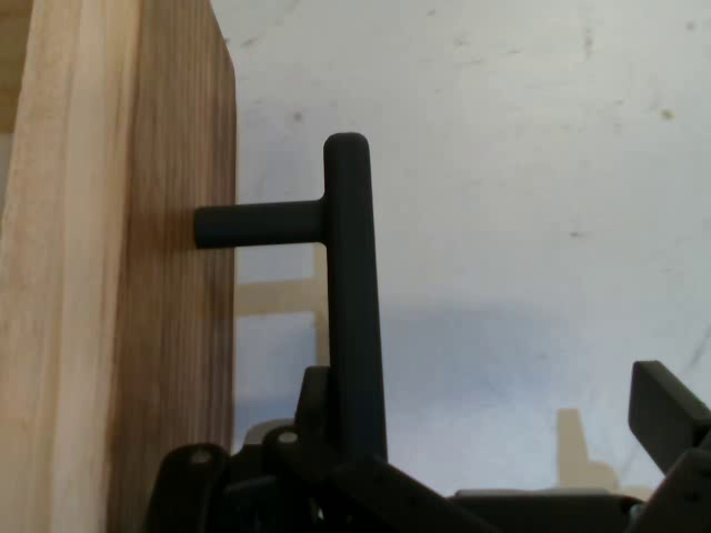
Can you tell me whether pixel [498, 432] or pixel [424, 171] is closer to the camera?
It looks like pixel [498, 432] is nearer.
Pixel [510, 22] from pixel [412, 431], distance?
My estimate is 18.4 centimetres.
So how far away from us is pixel [657, 180] in this picture?
It's 27.0 centimetres away.
